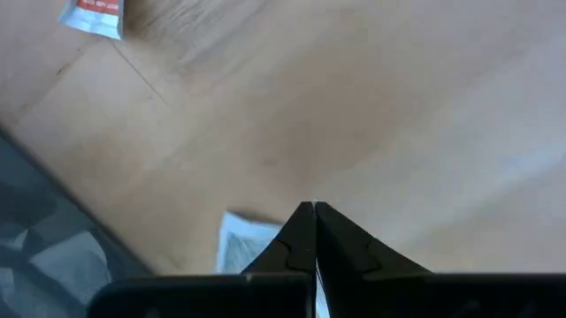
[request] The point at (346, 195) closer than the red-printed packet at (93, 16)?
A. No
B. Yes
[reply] A
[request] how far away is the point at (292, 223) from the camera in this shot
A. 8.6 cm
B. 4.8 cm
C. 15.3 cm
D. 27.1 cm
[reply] A
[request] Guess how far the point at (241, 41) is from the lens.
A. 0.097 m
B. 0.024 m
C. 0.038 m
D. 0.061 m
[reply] A
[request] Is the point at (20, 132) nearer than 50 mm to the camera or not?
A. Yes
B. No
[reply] B
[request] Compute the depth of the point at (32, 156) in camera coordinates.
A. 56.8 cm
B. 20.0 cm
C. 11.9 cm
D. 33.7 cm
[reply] C
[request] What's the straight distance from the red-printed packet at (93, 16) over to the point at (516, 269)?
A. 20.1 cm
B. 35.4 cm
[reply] A
